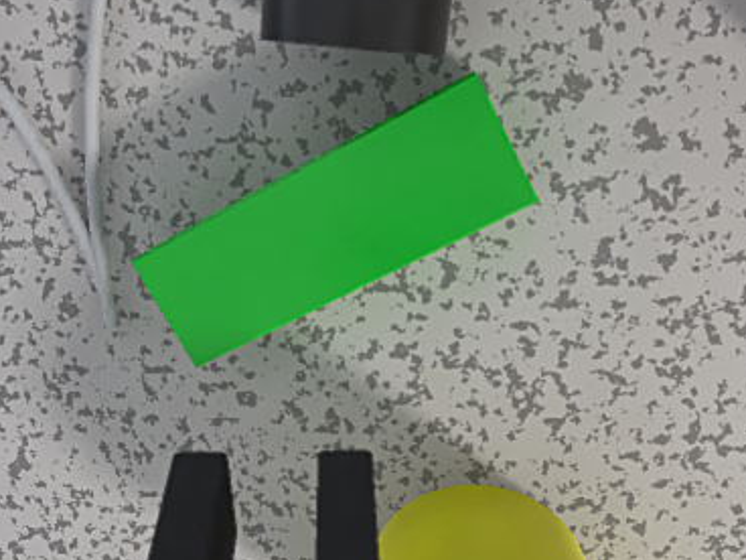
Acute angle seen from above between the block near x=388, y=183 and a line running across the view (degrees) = 28
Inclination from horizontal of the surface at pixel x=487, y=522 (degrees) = 86
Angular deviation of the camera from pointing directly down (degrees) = 17
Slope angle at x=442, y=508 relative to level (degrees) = 86
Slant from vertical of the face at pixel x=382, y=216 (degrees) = 90
